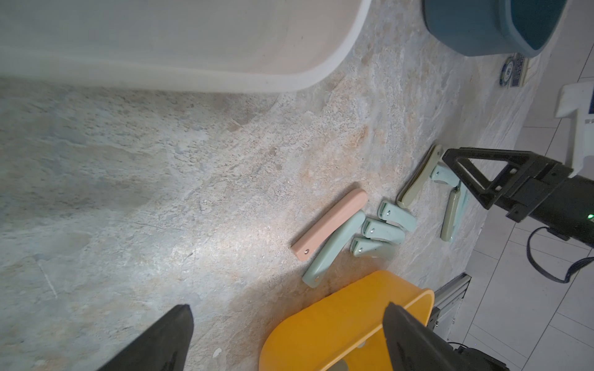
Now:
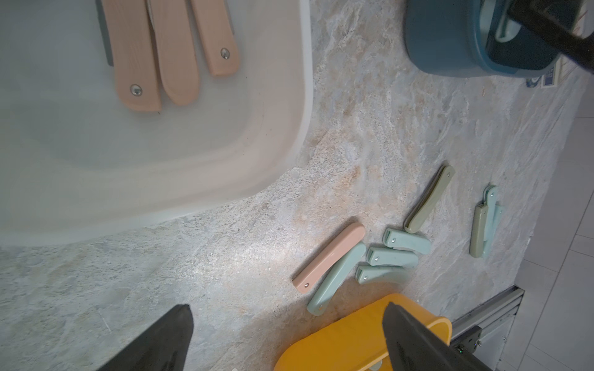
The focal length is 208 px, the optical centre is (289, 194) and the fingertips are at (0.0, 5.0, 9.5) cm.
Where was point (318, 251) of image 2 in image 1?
[320, 215]
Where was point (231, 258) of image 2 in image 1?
[229, 210]
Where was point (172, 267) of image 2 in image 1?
[154, 212]
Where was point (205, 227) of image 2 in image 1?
[201, 164]
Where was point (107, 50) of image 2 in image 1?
out of view
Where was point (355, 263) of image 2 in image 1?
[351, 234]
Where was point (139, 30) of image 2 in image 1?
out of view
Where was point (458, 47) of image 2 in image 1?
[484, 10]
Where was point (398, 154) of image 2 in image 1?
[401, 122]
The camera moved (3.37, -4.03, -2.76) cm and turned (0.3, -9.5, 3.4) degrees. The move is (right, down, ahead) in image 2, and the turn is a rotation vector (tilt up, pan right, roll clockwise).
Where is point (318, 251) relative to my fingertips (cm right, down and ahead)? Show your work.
Same point in image 1: (320, 215)
Lens distortion: small
Corrected for the turn = (320, 215) rotated by (-0.3, 9.5, -3.4) degrees = (358, 214)
Parallax in x = 358 - 318 = 40 px
Pixels from centre = 358 - 289 = 69 px
Depth = (focal length * move right - pixels from centre * move ahead) / parallax = (208 * 3.37 - 69 * (-2.76)) / 40 = (700.96 - (-190.44)) / 40 = 891.4 / 40 = 22.3 cm
Right of the camera: about 3.1 cm
Down from the camera: about 5.7 cm
From the fingertips = (right, down, depth) - fingertips = (3.1, 5.7, 22.3) - (0.0, 5.0, 9.5) = (3.1, 0.7, 12.8) cm
Between the fingers? no
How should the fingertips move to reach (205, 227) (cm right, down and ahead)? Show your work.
Same point in image 1: (201, 164)
Lens distortion: small
Corrected for the turn = (201, 164) rotated by (-0.3, 9.5, -3.4) degrees = (238, 171)
Parallax in y = 171 - 227 = -56 px
Pixels from centre = 171 - 194 = -23 px
Depth = (focal length * move down - pixels from centre * move ahead) / parallax = (208 * (-4.03) - (-23) * (-2.76)) / (-56) = (-838.24 - 63.48) / (-56) = -901.72 / (-56) = 16.1 cm
Right of the camera: about -6.5 cm
Down from the camera: about 2.4 cm
From the fingertips = (right, down, depth) - fingertips = (-6.5, 2.4, 16.1) - (0.0, 5.0, 9.5) = (-6.5, -2.6, 6.6) cm
Between the fingers? no
